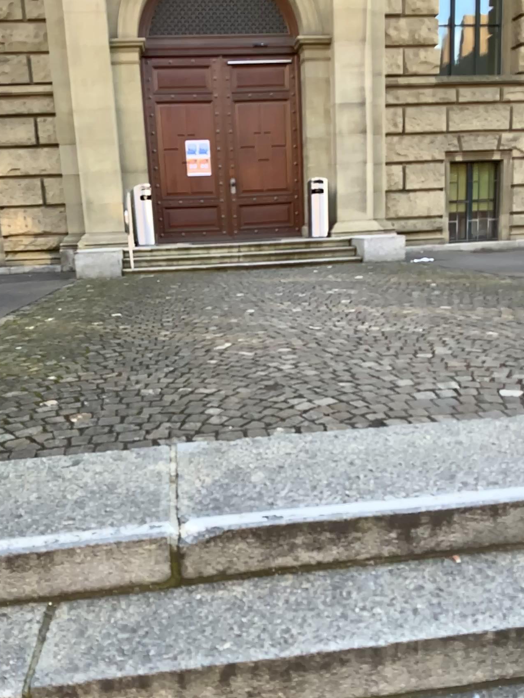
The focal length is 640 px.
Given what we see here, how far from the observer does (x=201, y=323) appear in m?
4.87

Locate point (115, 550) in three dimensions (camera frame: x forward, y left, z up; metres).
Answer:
(1.68, 0.39, -0.53)

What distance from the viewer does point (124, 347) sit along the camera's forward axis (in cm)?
420

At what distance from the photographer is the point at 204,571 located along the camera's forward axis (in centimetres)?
171

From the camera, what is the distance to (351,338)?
411 cm

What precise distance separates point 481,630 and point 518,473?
622 millimetres

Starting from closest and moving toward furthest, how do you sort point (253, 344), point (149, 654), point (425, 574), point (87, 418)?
point (149, 654) < point (425, 574) < point (87, 418) < point (253, 344)

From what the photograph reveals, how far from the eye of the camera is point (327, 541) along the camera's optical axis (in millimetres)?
1753

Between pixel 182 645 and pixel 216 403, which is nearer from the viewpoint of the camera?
pixel 182 645

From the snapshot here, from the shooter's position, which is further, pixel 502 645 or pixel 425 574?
pixel 425 574

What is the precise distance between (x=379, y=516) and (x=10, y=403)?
2001mm

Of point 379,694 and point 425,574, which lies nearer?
point 379,694

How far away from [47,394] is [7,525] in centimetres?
148

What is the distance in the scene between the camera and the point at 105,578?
167 cm

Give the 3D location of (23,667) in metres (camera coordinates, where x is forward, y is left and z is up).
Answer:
(1.41, 0.53, -0.70)

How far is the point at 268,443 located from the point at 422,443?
1.79ft

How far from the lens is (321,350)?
3.84 meters

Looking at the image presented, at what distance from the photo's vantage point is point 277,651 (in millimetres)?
1424

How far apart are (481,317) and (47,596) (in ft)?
12.0

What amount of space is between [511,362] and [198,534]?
219 cm

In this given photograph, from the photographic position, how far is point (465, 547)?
5.85 ft

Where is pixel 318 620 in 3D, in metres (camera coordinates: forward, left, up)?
(1.51, -0.13, -0.64)

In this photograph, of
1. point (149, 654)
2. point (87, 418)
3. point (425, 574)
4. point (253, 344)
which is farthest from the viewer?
point (253, 344)
